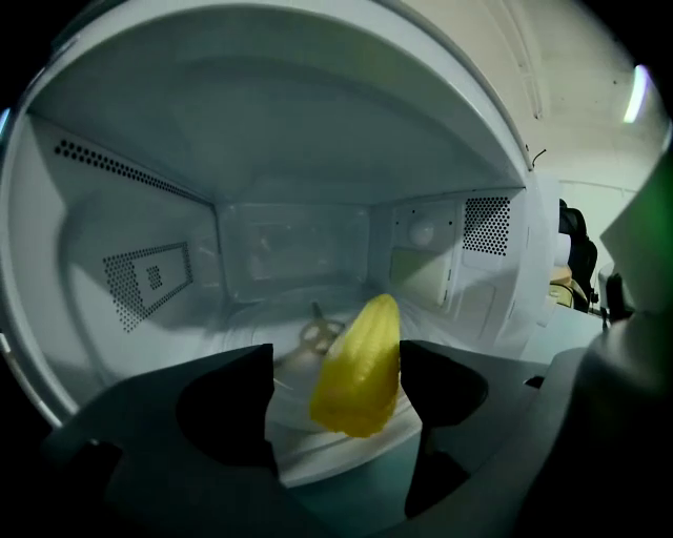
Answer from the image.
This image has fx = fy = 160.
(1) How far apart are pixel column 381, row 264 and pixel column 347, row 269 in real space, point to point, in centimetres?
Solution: 7.6 cm
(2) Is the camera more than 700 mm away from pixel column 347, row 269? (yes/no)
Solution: No
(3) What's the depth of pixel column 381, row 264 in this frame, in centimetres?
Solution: 29.7 cm
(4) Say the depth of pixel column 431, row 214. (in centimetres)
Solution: 18.5 cm
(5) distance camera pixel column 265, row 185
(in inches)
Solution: 7.1 in
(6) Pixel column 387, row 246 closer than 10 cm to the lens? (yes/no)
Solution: No
